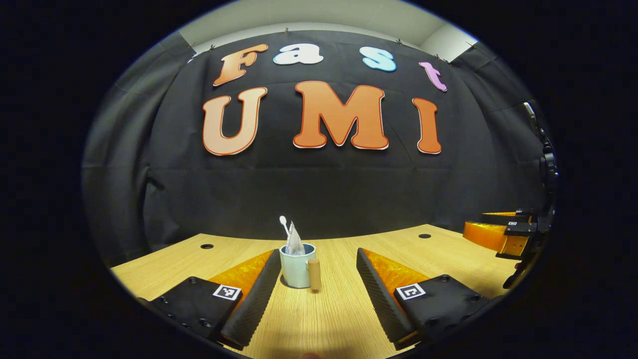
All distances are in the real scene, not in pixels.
Input: Please determine how far apart pixel (x=231, y=181) and pixel (x=263, y=101) are.
Output: 39cm
Input: Estimate how far from the lens pixel (x=306, y=132) is.
Output: 56cm
Input: Give me the depth of pixel (x=354, y=117).
Output: 57cm
Input: How far away from the viewer does pixel (x=371, y=113) sit?
Output: 57cm
Input: How far do you reckon pixel (x=306, y=132) is from pixel (x=228, y=158)?
Output: 33cm
